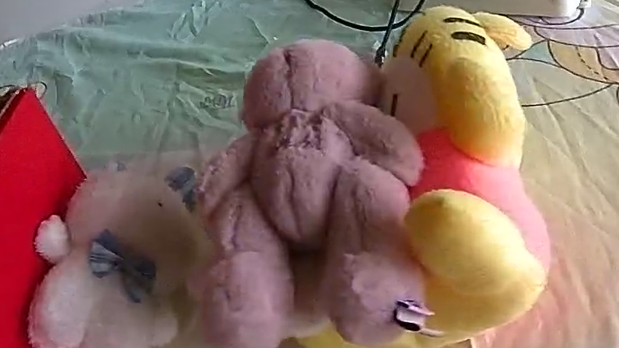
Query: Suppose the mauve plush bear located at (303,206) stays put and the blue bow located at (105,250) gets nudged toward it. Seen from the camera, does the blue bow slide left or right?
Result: right
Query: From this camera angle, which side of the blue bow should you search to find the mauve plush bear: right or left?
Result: right
